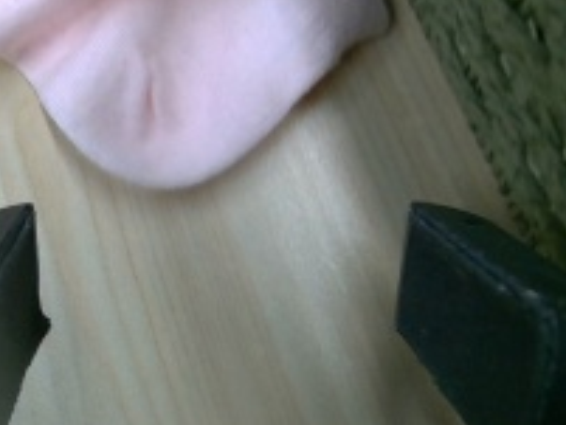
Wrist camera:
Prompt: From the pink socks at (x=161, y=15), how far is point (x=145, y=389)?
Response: I get 8.3 cm.

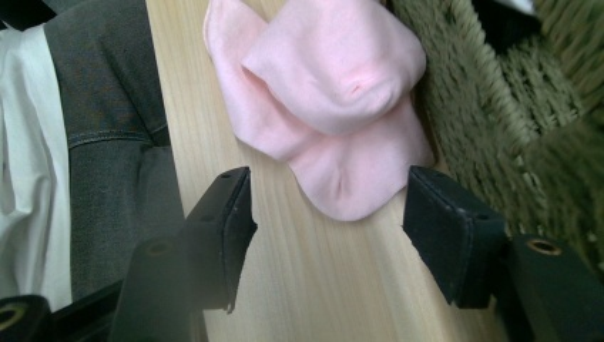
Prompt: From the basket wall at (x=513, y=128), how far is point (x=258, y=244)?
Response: I get 14.3 cm.

